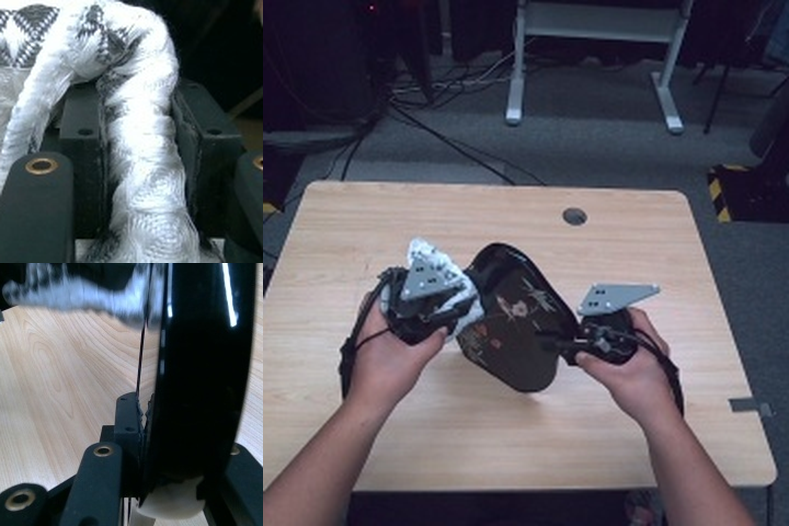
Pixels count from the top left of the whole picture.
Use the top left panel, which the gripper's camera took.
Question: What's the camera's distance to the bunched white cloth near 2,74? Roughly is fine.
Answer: 0.09m, roughly.

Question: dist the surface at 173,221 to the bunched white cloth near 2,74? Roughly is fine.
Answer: Roughly 0.05m in a straight line.

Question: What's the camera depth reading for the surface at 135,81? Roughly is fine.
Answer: The camera is 0.09m from the surface at 135,81.

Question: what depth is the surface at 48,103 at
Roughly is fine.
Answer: It's about 0.09m away.

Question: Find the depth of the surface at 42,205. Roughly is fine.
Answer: Depth: 0.06m.

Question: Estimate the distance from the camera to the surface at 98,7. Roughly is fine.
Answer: I'd say 0.09m.

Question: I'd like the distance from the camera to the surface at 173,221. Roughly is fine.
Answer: The depth is 0.08m.

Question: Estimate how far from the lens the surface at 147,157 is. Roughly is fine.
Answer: 0.09m or so.

